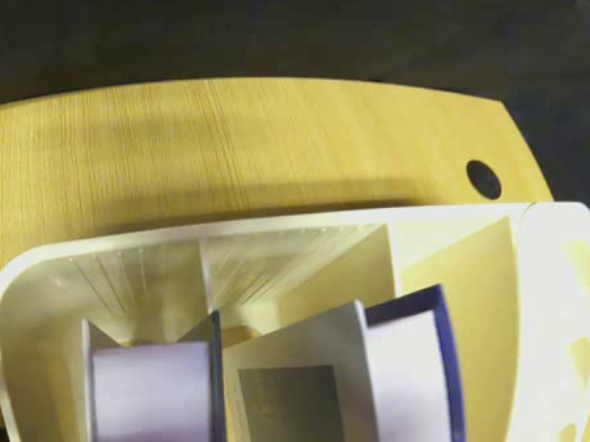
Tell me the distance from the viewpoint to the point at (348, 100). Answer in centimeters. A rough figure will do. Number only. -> 48
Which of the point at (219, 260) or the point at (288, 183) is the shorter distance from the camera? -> point at (219, 260)
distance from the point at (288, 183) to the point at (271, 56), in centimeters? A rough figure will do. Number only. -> 14
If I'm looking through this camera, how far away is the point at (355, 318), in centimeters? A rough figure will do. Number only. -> 12
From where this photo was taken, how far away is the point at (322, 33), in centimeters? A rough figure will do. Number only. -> 34
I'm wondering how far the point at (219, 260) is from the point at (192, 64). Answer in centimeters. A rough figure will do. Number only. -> 28
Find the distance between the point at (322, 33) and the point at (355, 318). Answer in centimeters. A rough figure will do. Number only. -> 31
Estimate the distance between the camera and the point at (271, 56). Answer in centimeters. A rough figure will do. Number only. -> 39
